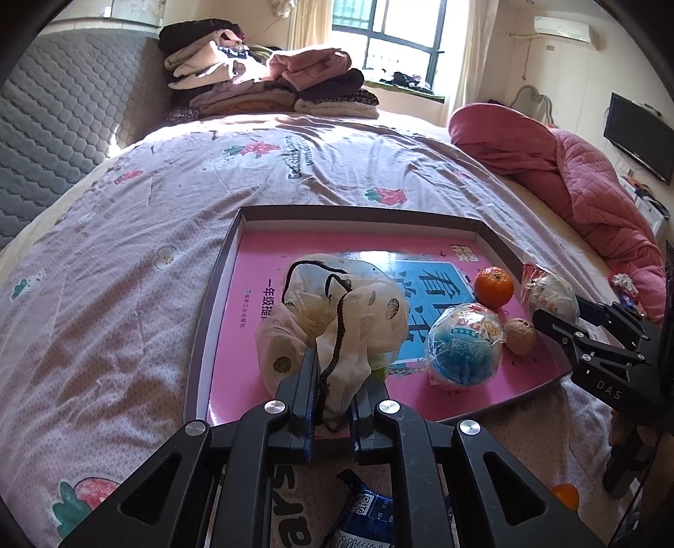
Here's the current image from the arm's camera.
- How far does the point at column 149, row 102 lie from the point of view of this shot, in cm?
- Depth: 65.1 centimetres.
- Estimate depth: the point at column 386, row 100. Answer in cm.
- The camera is 216.9 centimetres from the point at column 386, row 100.
- Let me know the depth of the point at column 277, row 283. Answer in cm.
- Maybe 21.7 centimetres.
- the depth at the point at column 145, row 309, in cm?
- 17.5 centimetres.
